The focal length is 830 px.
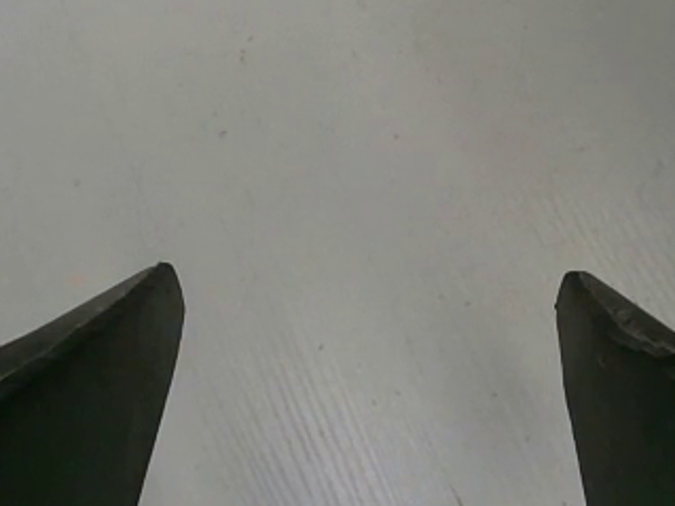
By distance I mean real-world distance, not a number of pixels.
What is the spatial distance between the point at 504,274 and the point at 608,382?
0.196 m

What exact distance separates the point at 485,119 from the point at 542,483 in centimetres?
13.7

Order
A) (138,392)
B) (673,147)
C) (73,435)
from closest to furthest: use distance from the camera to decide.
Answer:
(73,435) → (138,392) → (673,147)

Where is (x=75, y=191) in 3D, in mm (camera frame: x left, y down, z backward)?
(108, -26, -352)

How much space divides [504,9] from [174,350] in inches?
8.89

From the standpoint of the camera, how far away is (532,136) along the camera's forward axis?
31.2 centimetres

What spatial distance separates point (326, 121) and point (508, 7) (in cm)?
8.6

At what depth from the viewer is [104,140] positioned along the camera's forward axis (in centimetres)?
35.2

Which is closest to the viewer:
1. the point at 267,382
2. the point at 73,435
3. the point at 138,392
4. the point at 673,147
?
the point at 73,435

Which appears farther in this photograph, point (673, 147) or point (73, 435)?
point (673, 147)

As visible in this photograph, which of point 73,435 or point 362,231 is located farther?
point 362,231

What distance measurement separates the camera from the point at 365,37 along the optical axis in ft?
1.089

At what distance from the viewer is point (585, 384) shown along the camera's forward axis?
0.424 ft

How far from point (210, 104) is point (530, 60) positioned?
131 millimetres

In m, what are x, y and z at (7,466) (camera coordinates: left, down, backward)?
(0.034, 0.022, -0.090)

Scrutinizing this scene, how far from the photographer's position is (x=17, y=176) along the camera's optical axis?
0.359 metres

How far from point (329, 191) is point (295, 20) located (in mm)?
74

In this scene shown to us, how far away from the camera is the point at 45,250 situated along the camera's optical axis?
0.352m

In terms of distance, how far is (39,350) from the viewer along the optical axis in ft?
0.347

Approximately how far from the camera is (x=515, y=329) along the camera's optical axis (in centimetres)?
30.5

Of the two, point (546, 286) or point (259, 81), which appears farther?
point (259, 81)

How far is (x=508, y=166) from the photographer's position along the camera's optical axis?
313mm

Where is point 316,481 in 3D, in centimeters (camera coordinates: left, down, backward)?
(0.7, 8.5, -31.6)
